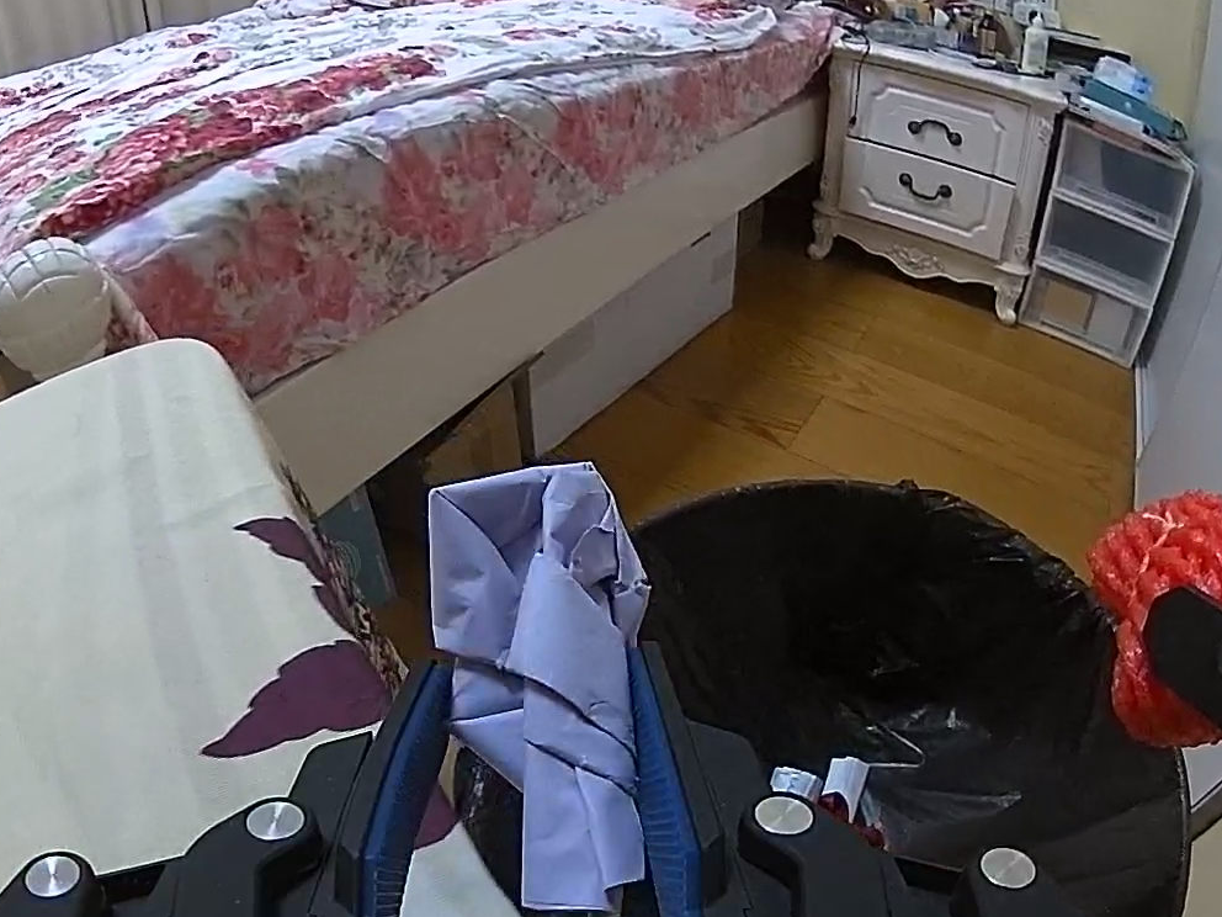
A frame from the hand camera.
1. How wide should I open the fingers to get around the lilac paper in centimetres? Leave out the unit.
2.6
